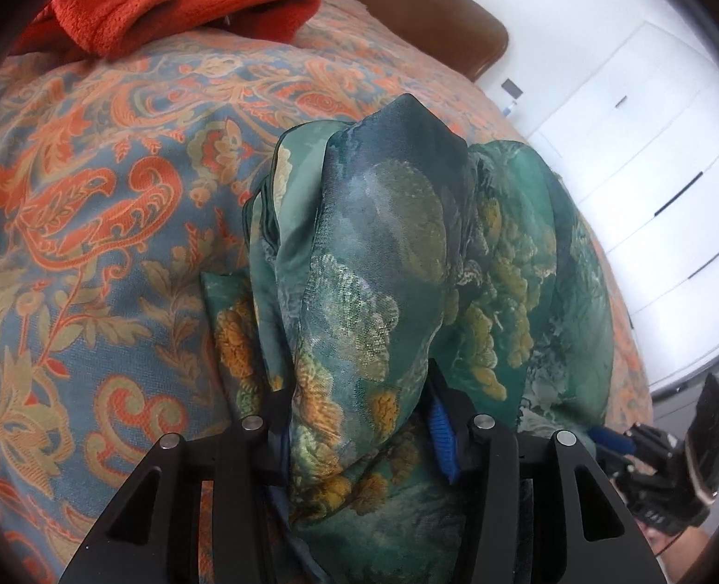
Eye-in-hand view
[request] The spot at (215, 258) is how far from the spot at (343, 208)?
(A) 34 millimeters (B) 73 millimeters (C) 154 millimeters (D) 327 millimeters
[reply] B
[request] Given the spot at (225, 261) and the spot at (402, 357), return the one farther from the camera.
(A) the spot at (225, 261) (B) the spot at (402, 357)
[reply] A
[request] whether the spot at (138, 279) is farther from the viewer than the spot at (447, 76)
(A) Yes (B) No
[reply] B
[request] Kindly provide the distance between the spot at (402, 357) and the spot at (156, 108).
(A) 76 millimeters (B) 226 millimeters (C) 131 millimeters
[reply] B
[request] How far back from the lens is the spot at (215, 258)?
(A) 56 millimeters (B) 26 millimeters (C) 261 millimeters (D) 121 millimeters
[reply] D
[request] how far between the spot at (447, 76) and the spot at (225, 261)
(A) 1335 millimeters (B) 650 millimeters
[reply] A
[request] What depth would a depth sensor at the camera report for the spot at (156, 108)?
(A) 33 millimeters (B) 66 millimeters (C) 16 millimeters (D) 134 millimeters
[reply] D
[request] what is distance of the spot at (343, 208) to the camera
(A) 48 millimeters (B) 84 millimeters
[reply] B
